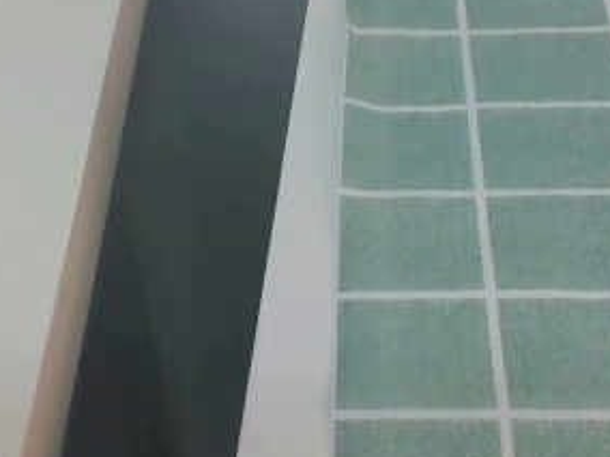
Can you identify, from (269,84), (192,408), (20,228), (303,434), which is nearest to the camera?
(303,434)

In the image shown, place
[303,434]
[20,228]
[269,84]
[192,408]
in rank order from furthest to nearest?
[192,408] > [269,84] > [20,228] > [303,434]

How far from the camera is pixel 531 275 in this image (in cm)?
37.0

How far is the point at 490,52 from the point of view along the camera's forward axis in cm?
44.8

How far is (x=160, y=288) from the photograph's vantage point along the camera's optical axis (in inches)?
33.54

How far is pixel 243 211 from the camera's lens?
0.805 metres

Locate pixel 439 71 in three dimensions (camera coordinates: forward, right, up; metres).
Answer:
(0.441, 0.045, 0.053)

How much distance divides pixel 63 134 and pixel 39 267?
6.6 centimetres

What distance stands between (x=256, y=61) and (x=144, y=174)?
11.1cm

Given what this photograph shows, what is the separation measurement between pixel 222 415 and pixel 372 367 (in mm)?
591

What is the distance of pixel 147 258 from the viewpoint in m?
0.836

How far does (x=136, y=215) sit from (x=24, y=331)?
0.440 meters

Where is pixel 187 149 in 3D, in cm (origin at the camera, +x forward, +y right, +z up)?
(77.8, -7.0, 4.8)

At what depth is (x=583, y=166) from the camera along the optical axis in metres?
0.402

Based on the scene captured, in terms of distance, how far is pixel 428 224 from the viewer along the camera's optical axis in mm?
388

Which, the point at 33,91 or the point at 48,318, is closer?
the point at 48,318

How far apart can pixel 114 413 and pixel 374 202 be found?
54.4 cm

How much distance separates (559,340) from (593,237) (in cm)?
4.1

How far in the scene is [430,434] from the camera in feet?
1.090

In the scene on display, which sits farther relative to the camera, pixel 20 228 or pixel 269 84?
pixel 269 84

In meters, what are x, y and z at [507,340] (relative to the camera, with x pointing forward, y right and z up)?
(0.353, 0.054, -0.030)

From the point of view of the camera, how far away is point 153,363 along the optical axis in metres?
0.877
